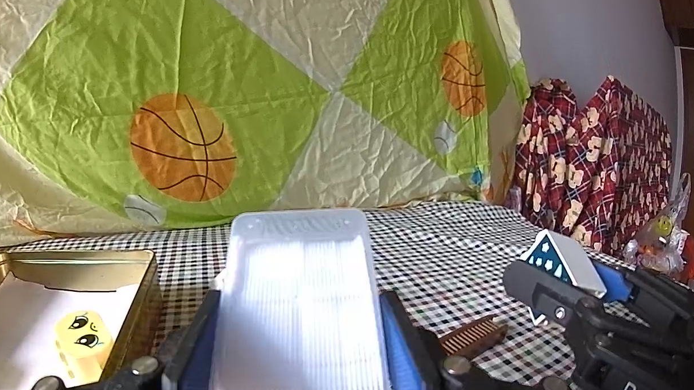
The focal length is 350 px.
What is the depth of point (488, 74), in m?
0.65
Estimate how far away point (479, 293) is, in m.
0.33
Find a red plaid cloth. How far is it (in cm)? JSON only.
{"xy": [593, 172], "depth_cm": 65.4}
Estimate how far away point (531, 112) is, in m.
0.72
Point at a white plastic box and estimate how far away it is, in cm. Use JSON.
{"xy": [300, 361], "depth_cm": 9.5}
